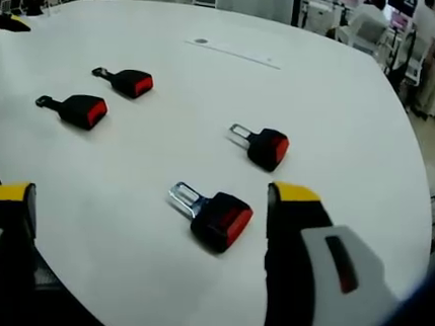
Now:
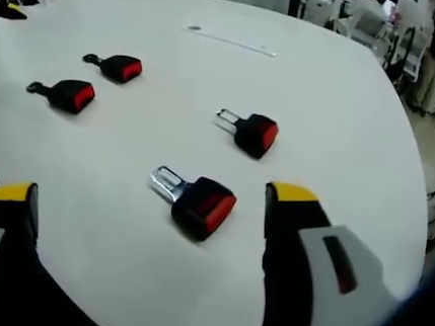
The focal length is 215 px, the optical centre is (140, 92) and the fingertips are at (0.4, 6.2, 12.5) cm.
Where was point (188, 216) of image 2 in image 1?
[208, 230]
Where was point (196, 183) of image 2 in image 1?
[214, 198]
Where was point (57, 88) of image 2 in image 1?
[68, 103]
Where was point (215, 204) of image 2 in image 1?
[234, 217]
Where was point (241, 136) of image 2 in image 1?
[254, 150]
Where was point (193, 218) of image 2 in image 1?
[213, 231]
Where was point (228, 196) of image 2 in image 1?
[245, 210]
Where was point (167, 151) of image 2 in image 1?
[182, 166]
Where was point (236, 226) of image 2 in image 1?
[252, 237]
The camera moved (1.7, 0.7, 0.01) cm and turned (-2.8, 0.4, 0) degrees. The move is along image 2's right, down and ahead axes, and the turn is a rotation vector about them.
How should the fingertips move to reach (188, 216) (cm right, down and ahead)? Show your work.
Match in image 1: (208, 230)
Lens distortion: too large to triangulate
Estimated depth ≈ 15.5 cm
Right of the camera ≈ 3.9 cm
Down from the camera ≈ 10.4 cm
Offset = (right, down, depth) - fingertips = (3.9, 10.4, 15.5) - (0.4, 6.2, 12.5) = (3.5, 4.2, 3.0) cm
Between the fingers? no
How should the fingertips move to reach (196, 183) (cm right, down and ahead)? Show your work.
Match in image 1: (214, 198)
Lens distortion: too large to triangulate
Estimated depth ≈ 17.9 cm
Right of the camera ≈ 5.0 cm
Down from the camera ≈ 8.4 cm
Offset = (right, down, depth) - fingertips = (5.0, 8.4, 17.9) - (0.4, 6.2, 12.5) = (4.6, 2.2, 5.4) cm
Between the fingers? no
